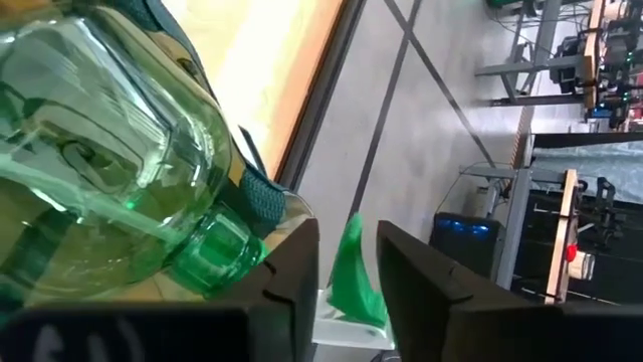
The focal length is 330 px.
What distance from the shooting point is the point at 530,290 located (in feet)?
7.504

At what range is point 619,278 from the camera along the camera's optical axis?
2416 mm

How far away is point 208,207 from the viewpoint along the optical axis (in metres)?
0.169

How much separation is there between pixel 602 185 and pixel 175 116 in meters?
3.134

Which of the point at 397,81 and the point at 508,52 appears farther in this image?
the point at 508,52

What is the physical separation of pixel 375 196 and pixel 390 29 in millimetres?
1012

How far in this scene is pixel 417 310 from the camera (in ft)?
0.241

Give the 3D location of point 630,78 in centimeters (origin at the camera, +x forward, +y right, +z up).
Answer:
(245.1, 235.6, 76.3)

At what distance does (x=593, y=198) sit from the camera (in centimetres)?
239.2

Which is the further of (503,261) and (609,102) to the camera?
(609,102)

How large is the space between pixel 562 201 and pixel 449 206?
0.798m

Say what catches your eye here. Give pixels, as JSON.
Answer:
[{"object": "clear green sprayer bottle", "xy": [91, 171]}]

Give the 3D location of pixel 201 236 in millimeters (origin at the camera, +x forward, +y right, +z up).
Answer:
(165, -60, -29)

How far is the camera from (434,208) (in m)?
2.607

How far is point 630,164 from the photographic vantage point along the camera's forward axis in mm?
2805

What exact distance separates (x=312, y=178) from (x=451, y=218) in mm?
1440

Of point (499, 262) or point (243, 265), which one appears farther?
point (499, 262)

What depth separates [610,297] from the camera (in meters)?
2.425
